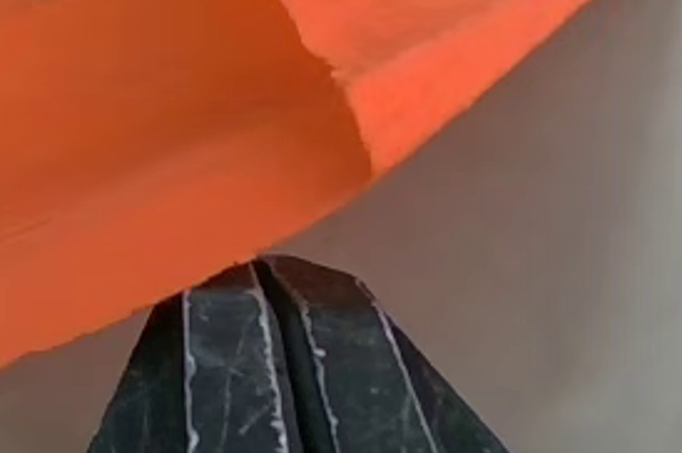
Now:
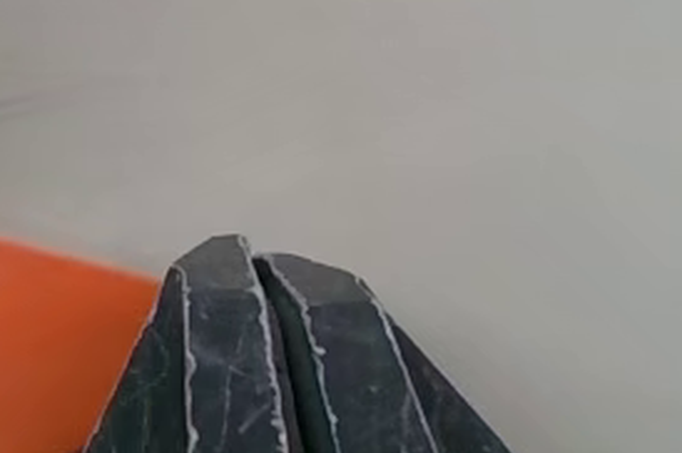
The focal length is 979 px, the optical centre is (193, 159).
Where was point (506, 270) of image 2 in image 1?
out of view
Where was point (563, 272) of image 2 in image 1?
out of view
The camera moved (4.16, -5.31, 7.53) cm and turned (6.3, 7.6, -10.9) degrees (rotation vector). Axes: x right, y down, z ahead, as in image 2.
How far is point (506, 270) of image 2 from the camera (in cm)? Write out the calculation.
Same point in image 1: out of view, so can't triangulate
Depth by eye: about 10.6 cm
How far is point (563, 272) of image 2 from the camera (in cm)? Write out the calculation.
Same point in image 1: out of view, so can't triangulate
Depth by eye: about 10.6 cm
